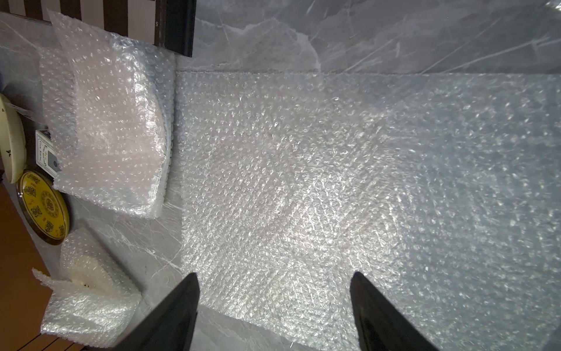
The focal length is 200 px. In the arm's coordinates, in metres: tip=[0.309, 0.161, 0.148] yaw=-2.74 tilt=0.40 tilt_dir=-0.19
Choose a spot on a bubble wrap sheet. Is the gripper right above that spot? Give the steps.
Bubble wrap sheet: at (392, 177)
Going straight down, the gripper lands at: (317, 190)
Error right in the picture ≈ 0.072 m
Error up in the picture ≈ 0.021 m
Picture right, in the arm's axes = (cos(yaw), sin(yaw)) = (cos(-2.74), sin(-2.74)) = (-0.920, -0.391)
Picture up, in the arm's axes = (-sin(yaw), cos(yaw)) = (0.391, -0.920)
Move = error right × picture right + error up × picture up = 0.072 × (-0.920, -0.391) + 0.021 × (0.391, -0.920) = (-0.058, -0.047) m
New position = tip + move = (0.309, 0.161) + (-0.058, -0.047) = (0.251, 0.114) m
Length of the move = √((-0.058)² + (-0.047)²) = 0.075 m
Lined up (within 0.02 m)? 0.075 ≥ 0.02, so no
